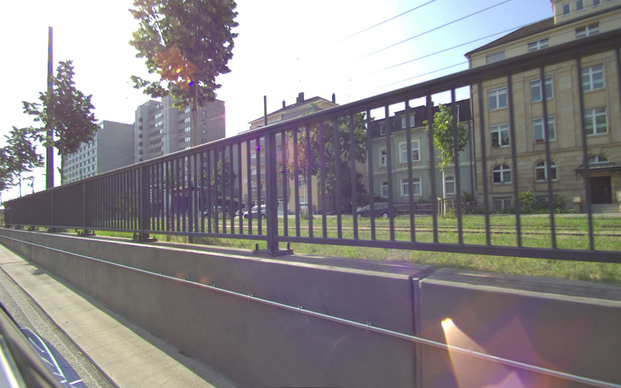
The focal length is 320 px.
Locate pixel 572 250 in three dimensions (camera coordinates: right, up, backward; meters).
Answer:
(3.29, -0.69, -3.98)

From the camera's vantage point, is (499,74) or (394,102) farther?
(394,102)

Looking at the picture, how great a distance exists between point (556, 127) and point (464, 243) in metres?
4.29

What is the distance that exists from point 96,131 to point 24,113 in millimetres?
2313

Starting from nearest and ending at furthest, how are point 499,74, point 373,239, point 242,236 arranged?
point 499,74
point 373,239
point 242,236

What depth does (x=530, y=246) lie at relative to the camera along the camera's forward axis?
4.23m

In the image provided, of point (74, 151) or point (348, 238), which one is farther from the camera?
point (74, 151)

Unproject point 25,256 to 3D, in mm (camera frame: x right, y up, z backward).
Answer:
(-7300, -1612, -8401)

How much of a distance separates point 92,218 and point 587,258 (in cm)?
702

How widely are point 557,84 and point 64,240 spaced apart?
7219mm

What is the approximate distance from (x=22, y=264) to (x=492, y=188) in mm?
9643

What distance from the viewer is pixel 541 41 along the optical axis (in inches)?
55.4

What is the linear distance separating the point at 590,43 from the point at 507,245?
4.15 meters

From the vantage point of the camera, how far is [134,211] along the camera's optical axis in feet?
14.2

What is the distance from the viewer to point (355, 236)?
23.9 ft

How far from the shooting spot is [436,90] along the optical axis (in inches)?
68.0

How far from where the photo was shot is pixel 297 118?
224 cm

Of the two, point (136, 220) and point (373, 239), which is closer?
point (136, 220)

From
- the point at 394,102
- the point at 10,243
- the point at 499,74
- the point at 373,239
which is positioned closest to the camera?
the point at 499,74

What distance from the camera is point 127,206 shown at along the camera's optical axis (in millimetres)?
4542

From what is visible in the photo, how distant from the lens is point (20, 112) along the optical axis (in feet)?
38.8

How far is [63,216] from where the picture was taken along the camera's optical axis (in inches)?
273

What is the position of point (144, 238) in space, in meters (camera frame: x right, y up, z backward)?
(-4.34, -1.19, -8.71)
